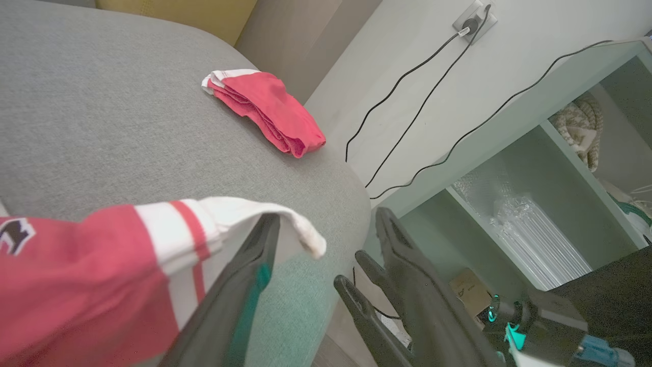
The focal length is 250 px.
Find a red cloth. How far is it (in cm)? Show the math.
Location: (254, 96)
Edges: (234, 77), (319, 148)
Size in the image = sqrt((319 - 234)^2 + (148 - 77)^2) = 111 px
True size: about 15.3 cm
Depth = focal length * true size / size in the image = 250 * 15.3 / 111 = 34.5 cm
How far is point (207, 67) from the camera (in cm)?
37.5
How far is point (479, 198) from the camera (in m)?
0.782
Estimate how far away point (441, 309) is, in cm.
6.2
